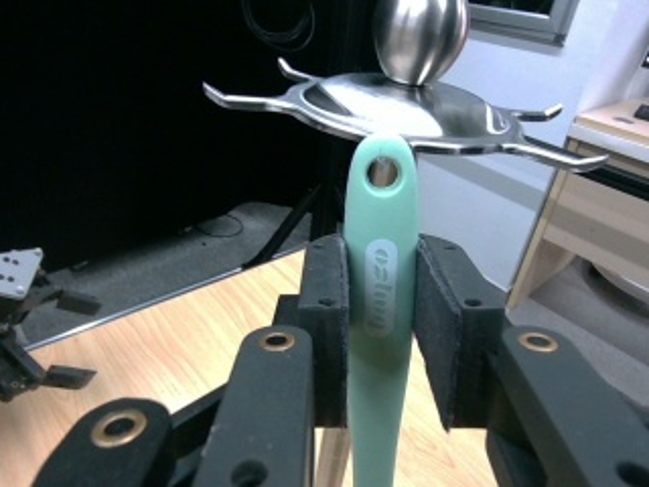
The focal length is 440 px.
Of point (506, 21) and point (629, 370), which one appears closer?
point (506, 21)

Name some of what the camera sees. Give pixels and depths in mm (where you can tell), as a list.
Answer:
- hook crown (400, 100)
- mint-green spatula (380, 305): 107 mm

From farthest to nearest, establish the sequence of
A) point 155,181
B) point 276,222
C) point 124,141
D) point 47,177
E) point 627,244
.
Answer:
point 276,222
point 155,181
point 124,141
point 47,177
point 627,244

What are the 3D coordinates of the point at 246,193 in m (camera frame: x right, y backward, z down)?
(-0.340, -1.949, -0.218)

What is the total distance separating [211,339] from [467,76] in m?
1.298

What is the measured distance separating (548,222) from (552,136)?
0.289 m

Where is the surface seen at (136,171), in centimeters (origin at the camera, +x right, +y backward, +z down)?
(-65.4, -156.3, -25.2)

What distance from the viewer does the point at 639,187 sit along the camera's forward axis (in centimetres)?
92.7

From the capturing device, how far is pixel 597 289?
1.807 meters

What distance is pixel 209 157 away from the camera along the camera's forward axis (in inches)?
68.27

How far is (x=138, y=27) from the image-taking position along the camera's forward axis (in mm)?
1337

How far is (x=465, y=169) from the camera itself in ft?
5.277

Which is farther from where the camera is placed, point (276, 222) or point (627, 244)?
point (276, 222)

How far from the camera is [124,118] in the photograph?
4.742 feet

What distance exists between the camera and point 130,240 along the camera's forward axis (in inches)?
66.25

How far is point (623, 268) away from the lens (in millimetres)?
1309

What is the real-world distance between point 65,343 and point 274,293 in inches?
10.97

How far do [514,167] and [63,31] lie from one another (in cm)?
140.7
